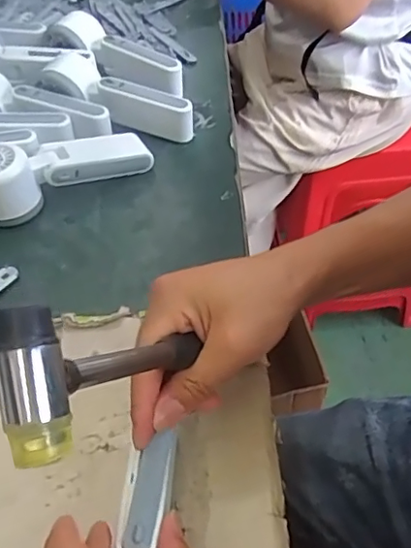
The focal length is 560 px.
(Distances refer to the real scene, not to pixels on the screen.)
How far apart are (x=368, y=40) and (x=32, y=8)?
0.456m

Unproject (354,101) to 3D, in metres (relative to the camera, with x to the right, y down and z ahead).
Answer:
(0.227, -0.261, 0.850)

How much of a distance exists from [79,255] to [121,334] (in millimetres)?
91

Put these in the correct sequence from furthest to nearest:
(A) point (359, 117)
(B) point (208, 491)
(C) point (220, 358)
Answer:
(A) point (359, 117), (B) point (208, 491), (C) point (220, 358)

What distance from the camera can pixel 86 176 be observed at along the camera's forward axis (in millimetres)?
530

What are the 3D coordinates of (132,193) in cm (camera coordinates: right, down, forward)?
(-6.8, -7.5, 54.1)

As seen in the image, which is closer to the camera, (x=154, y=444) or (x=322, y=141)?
(x=154, y=444)

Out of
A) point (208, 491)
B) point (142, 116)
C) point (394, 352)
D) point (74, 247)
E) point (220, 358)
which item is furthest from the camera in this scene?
point (394, 352)

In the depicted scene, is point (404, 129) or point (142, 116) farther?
point (404, 129)

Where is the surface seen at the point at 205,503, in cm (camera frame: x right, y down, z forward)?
(0.0, 14.6, 34.3)

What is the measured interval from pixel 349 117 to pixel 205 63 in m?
0.287

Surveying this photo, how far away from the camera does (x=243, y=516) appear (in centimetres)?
33.5

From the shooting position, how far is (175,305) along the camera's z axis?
0.318 m

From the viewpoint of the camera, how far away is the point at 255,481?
35.0 centimetres

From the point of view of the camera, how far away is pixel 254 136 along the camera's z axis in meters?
0.901

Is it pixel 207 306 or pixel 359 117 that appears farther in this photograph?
pixel 359 117

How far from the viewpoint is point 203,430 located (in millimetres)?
376

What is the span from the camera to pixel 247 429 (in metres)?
0.376

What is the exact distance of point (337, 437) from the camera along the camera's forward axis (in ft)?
1.799

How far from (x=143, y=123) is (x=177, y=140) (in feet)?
0.125

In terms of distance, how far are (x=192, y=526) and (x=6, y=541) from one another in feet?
0.370

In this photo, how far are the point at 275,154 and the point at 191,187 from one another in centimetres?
41.4

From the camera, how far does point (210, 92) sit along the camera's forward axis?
64.0cm
